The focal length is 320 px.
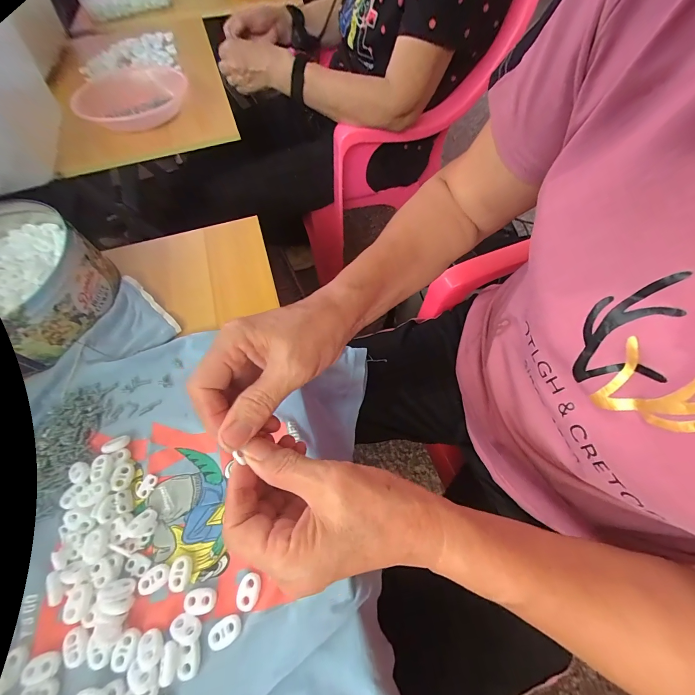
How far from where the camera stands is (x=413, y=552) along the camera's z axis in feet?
0.576

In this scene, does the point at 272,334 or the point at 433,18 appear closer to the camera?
the point at 272,334

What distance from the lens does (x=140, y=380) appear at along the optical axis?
323 mm

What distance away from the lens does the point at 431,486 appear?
2.448 feet

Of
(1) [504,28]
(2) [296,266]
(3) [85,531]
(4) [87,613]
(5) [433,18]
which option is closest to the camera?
(4) [87,613]

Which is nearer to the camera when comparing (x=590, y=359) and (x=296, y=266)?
(x=590, y=359)

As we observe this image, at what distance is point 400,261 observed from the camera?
28.2cm

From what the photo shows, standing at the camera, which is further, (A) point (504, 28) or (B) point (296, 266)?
(B) point (296, 266)

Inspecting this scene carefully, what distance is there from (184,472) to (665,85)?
15.63 inches

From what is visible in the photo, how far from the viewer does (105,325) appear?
1.146 feet

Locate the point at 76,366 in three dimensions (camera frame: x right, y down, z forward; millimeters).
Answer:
(-275, 19, 321)

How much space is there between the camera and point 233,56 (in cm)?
56.2

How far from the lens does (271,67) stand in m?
0.570

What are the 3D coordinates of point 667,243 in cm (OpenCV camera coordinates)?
(16.3, -5.3, 16.1)

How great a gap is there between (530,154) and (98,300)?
0.434 meters

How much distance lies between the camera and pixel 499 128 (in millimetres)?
245

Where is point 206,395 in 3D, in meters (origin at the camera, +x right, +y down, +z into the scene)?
(-0.087, 0.030, 0.195)

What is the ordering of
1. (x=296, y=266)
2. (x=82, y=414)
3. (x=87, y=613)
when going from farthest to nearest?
(x=296, y=266) → (x=82, y=414) → (x=87, y=613)

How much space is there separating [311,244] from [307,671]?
0.932 metres

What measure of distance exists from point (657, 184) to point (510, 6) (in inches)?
26.13

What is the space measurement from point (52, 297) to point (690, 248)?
1.550ft

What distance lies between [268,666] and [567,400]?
271 mm

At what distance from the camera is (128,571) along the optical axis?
0.242 meters
